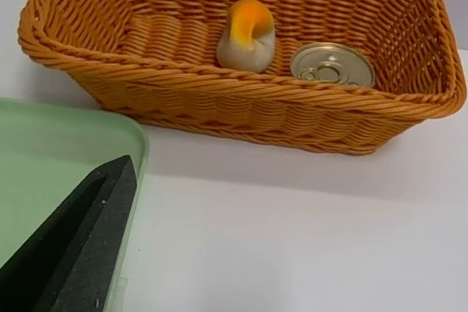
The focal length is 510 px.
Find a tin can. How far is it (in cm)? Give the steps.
Position in the image: (332, 63)
Edge pixels: (292, 58), (372, 68)
Size in pixels = sqrt((372 - 292)**2 + (68 - 58)**2) = 81 px
Actual size ~ 6.5 cm
Depth = focal length * actual size / size in pixels = 510 * 6.5 / 81 = 40.9 cm
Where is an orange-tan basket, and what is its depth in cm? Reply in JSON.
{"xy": [261, 117], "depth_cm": 36.1}
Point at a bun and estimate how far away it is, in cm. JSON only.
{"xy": [246, 35], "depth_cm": 39.8}
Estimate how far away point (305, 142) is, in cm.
39.5
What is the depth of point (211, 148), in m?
0.392
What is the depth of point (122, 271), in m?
0.317
